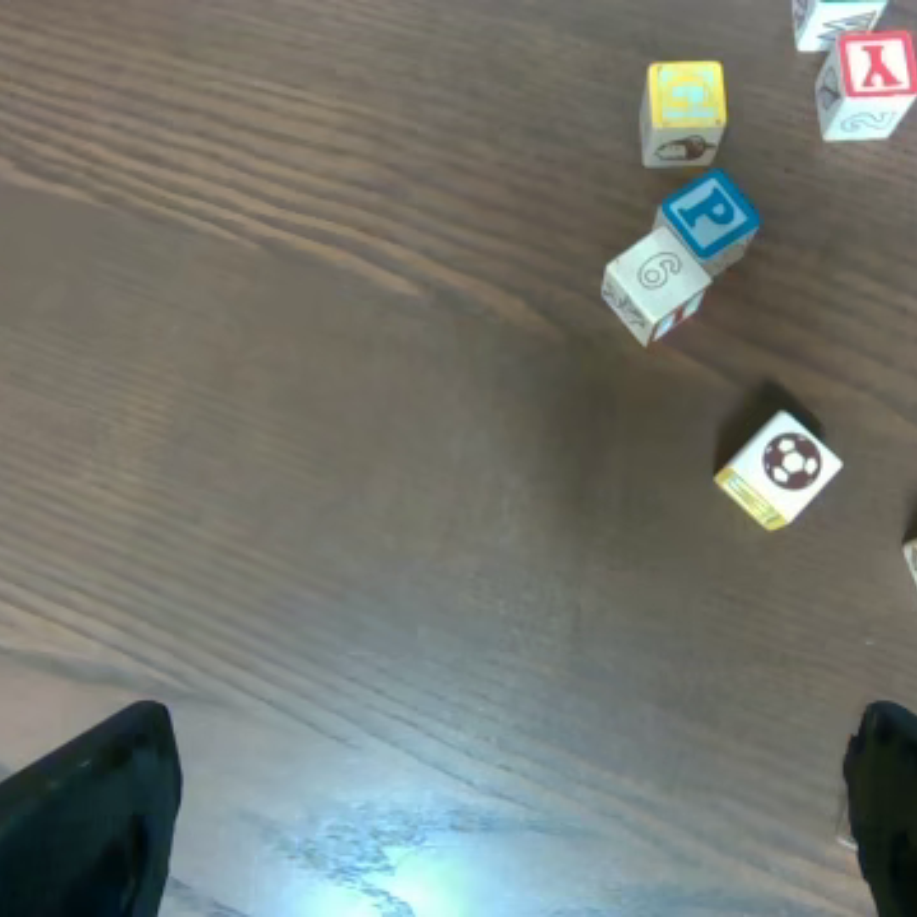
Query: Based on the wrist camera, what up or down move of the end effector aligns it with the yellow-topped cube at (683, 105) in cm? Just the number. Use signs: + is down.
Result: -5.4
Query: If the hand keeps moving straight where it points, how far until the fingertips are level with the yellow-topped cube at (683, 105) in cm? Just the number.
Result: 29.4
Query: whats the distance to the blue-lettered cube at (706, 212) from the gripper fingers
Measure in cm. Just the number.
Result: 27.6
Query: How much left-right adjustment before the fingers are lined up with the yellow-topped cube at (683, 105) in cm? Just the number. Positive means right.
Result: 7.3
